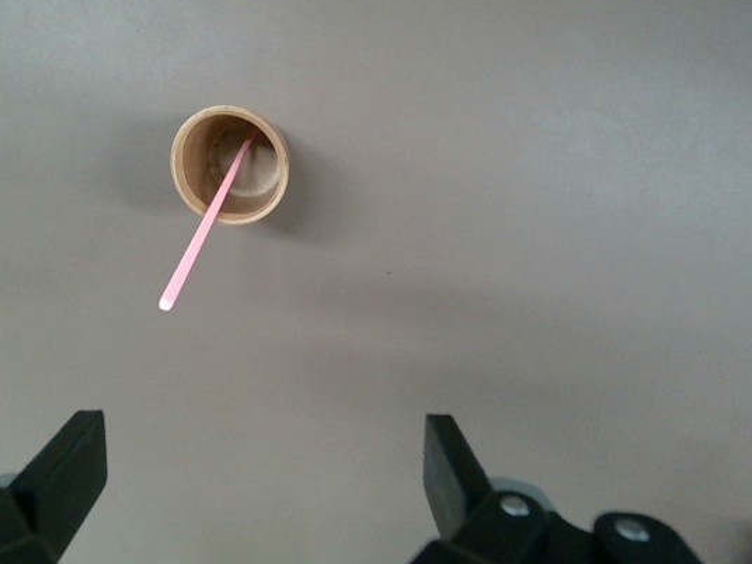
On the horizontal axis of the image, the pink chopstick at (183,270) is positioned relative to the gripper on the left.
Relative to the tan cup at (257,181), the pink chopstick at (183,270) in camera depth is closer.
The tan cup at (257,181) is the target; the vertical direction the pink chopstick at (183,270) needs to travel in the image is up.
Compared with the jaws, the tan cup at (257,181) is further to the left in the image.
